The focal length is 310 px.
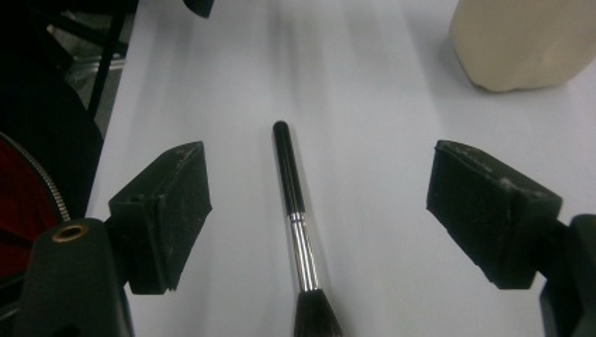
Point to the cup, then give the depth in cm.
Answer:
(527, 42), 18.8 cm

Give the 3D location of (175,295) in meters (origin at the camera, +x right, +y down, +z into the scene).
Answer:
(-0.072, 0.075, 0.178)

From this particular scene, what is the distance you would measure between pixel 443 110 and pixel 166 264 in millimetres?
222

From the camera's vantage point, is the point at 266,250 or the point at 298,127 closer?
the point at 266,250

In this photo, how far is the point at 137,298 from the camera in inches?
7.06

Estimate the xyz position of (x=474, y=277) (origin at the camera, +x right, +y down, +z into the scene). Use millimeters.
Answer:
(101, 62, 173)

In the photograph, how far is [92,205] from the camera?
0.210 metres

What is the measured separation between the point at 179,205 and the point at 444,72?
0.794 feet

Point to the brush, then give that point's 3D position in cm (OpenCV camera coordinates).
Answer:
(294, 211), at (-0.2, 2.7, 19.0)

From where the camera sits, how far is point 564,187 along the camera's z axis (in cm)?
19.5

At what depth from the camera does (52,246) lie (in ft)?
0.204

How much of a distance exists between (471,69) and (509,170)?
187mm

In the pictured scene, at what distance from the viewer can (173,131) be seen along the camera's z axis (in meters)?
0.236

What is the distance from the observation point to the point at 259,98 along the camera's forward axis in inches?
9.68

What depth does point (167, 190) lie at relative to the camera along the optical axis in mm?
74

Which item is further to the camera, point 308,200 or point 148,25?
point 148,25

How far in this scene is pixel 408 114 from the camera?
230mm

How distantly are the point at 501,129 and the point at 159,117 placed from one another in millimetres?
259

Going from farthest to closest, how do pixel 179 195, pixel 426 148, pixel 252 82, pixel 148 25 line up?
pixel 148 25
pixel 252 82
pixel 426 148
pixel 179 195
